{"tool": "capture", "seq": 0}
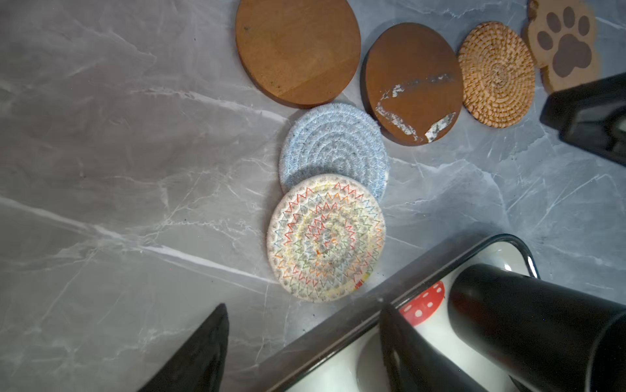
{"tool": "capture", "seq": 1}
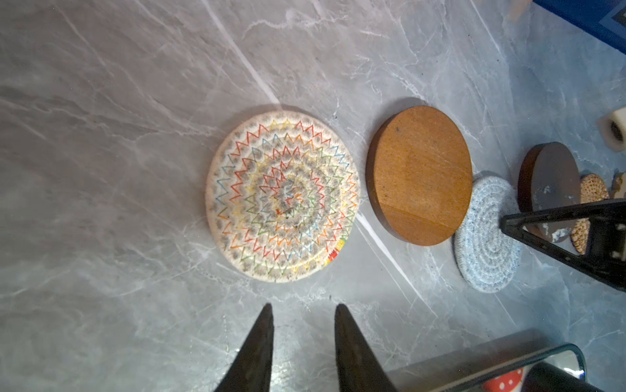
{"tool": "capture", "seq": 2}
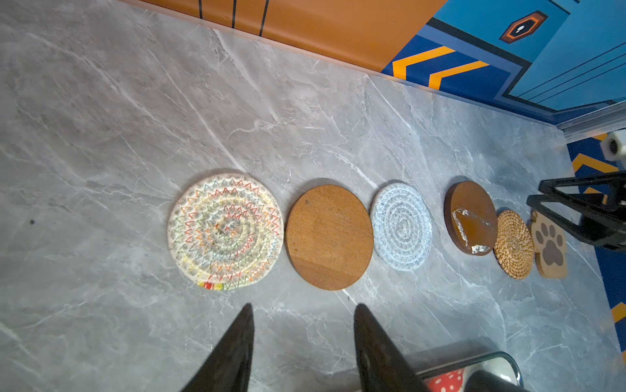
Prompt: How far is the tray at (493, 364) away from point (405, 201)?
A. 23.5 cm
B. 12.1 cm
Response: A

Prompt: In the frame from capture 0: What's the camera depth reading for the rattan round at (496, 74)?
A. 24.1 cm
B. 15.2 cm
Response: A

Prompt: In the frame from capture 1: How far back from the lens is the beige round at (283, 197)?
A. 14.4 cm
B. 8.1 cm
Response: A

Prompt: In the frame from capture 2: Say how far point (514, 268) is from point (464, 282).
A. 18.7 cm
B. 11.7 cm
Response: B

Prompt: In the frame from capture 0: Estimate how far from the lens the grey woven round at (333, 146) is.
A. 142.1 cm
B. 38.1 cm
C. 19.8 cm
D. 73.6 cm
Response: C

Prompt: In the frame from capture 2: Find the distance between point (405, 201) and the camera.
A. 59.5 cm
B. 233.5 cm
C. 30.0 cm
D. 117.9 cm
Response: C

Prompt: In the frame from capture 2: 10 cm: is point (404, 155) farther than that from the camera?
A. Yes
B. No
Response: A

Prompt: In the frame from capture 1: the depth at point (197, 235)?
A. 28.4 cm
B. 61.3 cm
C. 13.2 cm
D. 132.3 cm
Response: C

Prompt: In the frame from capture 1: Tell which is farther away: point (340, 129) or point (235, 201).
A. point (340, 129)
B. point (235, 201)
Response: A

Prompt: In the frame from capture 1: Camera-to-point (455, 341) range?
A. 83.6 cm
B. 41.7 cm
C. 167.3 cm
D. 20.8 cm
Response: D

